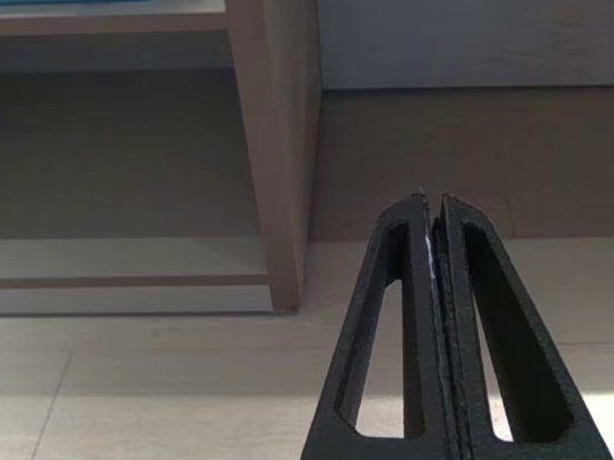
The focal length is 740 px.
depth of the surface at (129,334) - 97.4 cm
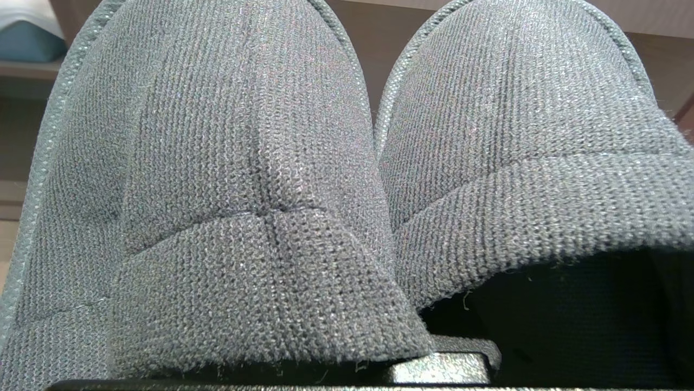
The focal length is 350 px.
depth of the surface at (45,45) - 67.0 cm
